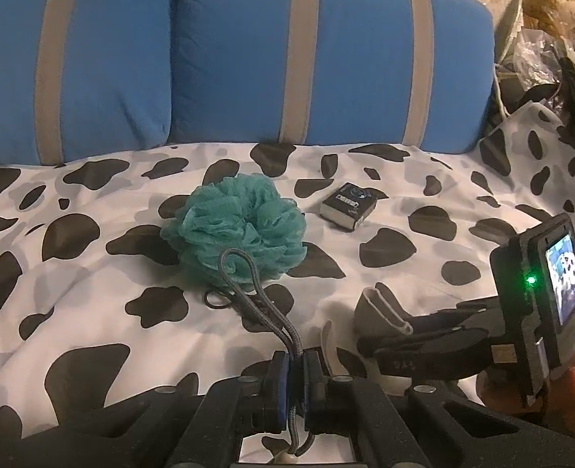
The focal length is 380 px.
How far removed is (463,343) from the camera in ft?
0.698

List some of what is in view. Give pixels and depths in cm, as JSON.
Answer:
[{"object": "bed", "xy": [47, 321], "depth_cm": 28.2}, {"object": "teal loofah", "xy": [235, 237], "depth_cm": 31.6}]

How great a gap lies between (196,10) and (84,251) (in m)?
0.390

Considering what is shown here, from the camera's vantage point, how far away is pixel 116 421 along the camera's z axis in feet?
0.242

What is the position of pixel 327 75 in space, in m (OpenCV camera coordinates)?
(0.062, -0.255, 0.564)

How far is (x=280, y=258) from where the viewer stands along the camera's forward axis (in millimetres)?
339

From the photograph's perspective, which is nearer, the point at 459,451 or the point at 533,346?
the point at 459,451

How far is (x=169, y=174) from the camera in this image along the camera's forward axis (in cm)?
50.0

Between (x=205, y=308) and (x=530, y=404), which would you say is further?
(x=205, y=308)

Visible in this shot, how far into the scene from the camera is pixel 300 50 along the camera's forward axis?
0.539 m

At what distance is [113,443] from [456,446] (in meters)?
0.070

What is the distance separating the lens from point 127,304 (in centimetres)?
33.3

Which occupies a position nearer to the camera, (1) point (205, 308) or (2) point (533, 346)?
(2) point (533, 346)

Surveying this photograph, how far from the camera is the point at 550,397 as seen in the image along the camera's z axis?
17.0 cm

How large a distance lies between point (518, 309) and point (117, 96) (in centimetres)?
55.4

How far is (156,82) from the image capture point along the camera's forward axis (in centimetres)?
52.4

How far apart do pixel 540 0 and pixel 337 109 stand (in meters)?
0.773

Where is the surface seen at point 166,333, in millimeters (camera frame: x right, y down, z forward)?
(-106, 84, 305)
